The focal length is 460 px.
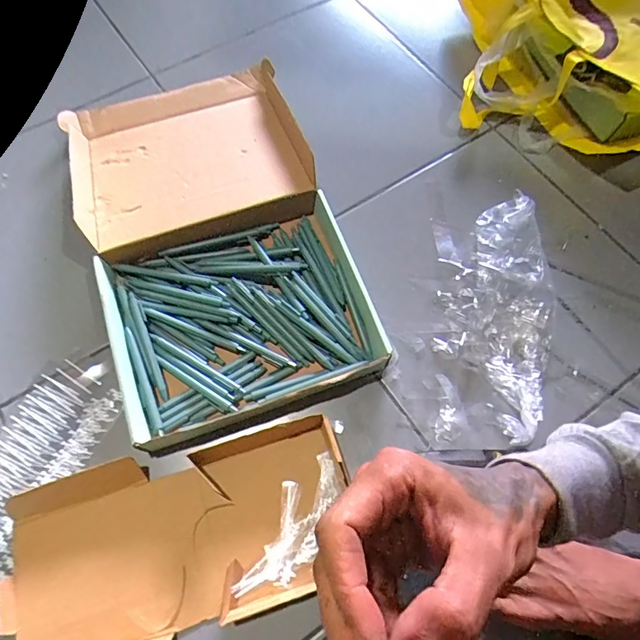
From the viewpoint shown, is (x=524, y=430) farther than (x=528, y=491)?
Yes

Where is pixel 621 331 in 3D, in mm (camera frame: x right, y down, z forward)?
(383, 14, 584)

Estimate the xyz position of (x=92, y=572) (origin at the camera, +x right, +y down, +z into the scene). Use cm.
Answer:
(-23.5, 26.2, 47.7)

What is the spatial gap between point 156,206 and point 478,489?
1.754 feet

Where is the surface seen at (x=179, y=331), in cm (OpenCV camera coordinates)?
(-17.3, 1.4, 56.6)

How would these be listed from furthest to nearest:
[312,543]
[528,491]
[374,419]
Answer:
[374,419], [312,543], [528,491]

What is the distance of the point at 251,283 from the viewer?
585 millimetres

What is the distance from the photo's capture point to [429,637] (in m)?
0.170

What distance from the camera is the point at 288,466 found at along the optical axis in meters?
0.534

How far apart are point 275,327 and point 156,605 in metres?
0.319

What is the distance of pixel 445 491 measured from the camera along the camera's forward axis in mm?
217

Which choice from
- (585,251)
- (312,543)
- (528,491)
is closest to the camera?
(528,491)

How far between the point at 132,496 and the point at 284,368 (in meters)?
0.218

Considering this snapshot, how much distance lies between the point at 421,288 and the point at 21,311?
1.704 feet

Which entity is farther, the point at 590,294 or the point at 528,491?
the point at 590,294

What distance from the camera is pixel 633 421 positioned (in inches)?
11.81

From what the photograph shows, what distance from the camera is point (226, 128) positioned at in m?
0.673

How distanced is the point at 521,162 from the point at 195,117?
0.495 m

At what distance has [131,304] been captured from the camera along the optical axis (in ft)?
1.870

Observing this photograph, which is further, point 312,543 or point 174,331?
point 174,331

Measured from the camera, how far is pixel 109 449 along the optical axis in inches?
20.75

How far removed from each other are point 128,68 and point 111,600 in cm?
74.7

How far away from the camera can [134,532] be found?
0.492 meters
